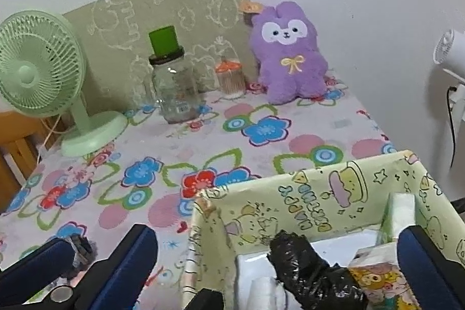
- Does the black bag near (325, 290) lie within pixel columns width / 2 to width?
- yes
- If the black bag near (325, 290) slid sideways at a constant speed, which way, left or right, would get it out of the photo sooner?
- right
